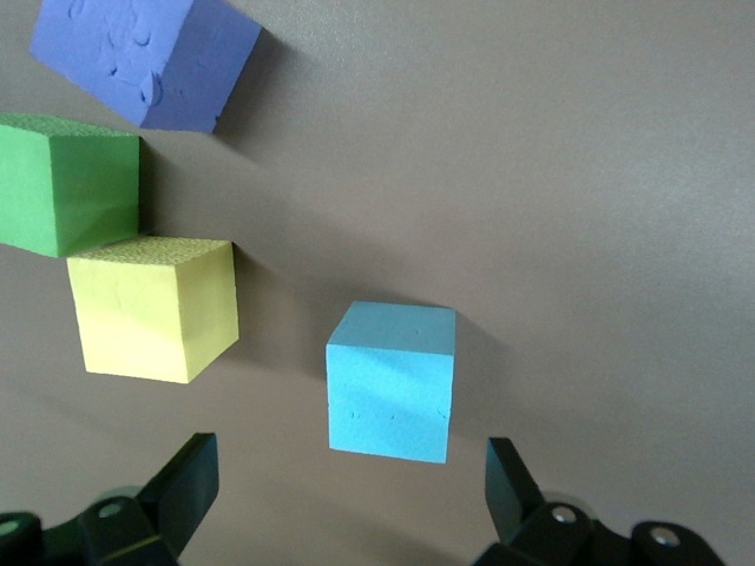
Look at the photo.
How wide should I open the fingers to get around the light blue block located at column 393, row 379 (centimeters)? 5.8 centimeters, roughly.
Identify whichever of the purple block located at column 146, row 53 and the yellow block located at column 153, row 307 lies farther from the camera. The yellow block is further.
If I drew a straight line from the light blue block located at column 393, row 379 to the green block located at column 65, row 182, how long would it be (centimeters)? Roughly 18.5 centimeters in a straight line.
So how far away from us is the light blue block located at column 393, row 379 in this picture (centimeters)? It's about 21.2 centimeters away.
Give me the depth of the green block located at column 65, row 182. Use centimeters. Roughly 22.1 centimeters from the viewpoint.
